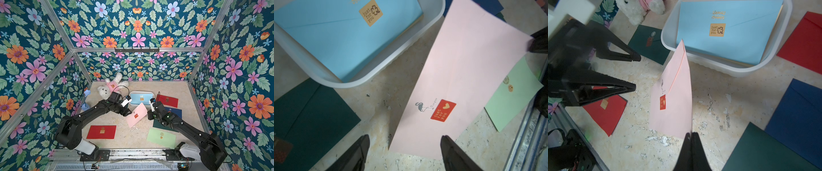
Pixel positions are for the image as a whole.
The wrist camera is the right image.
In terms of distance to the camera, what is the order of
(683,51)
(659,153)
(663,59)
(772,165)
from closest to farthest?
(683,51)
(772,165)
(659,153)
(663,59)

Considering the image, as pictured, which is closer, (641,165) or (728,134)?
(728,134)

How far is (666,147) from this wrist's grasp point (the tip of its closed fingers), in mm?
175

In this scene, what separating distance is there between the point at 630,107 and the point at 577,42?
0.226 metres

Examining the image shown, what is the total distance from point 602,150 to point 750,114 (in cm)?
43.7

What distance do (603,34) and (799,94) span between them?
35.0cm

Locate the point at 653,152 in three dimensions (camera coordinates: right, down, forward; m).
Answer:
(-0.087, 0.161, 0.240)

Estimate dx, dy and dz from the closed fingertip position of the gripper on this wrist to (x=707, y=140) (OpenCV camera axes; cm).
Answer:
(4.1, 6.3, 10.9)

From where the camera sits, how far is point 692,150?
0.239 feet

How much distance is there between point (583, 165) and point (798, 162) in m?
0.533

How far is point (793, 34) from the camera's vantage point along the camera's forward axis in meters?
0.199

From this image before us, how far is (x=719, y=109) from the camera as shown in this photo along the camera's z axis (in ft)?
0.694

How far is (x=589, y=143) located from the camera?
33.3 centimetres

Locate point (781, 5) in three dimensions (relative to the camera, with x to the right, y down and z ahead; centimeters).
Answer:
(16.5, -12.9, 16.9)

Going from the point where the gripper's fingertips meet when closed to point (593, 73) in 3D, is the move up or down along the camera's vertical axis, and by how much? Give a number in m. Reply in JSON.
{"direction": "up", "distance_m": 0.062}

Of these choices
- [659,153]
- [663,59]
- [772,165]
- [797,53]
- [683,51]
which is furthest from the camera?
[663,59]

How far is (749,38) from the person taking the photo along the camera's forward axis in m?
0.198

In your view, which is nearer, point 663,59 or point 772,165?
point 772,165

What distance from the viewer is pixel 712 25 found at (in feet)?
0.751

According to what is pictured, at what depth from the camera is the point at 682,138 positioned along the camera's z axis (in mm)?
105

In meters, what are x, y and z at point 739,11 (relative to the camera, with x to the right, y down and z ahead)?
(0.105, -0.141, 0.200)

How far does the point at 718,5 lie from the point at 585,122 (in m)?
0.579

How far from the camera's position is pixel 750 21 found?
193 mm

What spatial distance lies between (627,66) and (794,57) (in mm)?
476

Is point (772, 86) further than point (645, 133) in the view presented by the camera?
No

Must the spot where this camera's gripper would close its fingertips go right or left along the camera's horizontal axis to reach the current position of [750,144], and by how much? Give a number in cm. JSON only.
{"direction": "right", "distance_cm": 11.4}

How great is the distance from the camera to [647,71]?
321 millimetres
